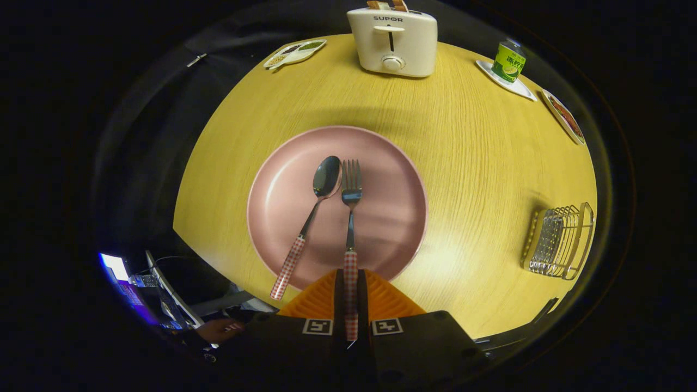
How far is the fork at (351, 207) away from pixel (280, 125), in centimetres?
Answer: I get 19.4 cm.
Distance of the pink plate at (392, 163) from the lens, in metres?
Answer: Close to 0.185 m.
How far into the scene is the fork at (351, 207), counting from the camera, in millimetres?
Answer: 191 mm or so.
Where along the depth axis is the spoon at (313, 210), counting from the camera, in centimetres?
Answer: About 19.8 cm.
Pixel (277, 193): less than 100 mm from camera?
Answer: nope
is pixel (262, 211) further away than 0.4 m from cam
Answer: nope
